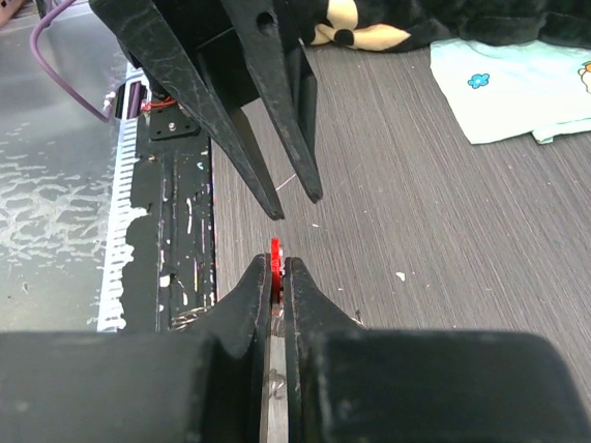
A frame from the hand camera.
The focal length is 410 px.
What depth would a depth sensor at the camera report for the spot at pixel (97, 155) (millimeters)? No need to be exact. Write numbers in words.
Five hundred forty-four millimetres
The spot at pixel (177, 29) is it farther from camera than the spot at pixel (568, 261)?
No
depth from camera for the spot at pixel (510, 105)
In millimeters, please. No need to be exact. Write numbers in words.
Four hundred ninety-seven millimetres
